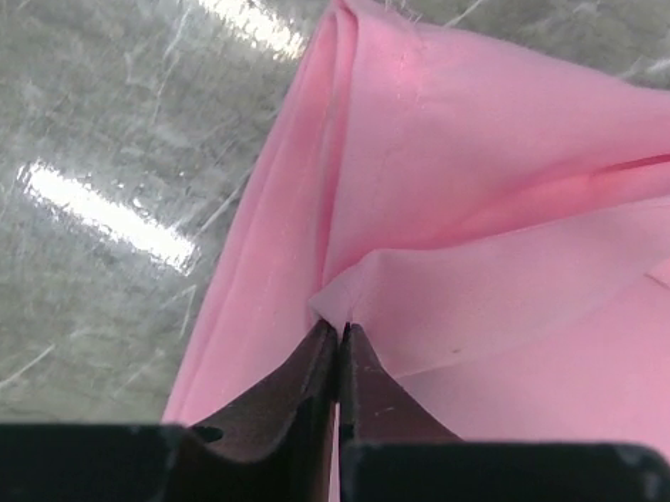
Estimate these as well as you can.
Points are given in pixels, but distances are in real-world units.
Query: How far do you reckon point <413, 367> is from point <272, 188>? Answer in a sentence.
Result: The distance is about 8.2 centimetres.
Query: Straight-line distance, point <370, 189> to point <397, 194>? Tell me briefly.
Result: ~0.9 centimetres
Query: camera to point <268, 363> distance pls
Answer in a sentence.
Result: That's 19.5 centimetres.
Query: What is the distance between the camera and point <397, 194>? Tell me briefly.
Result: Around 18.5 centimetres.
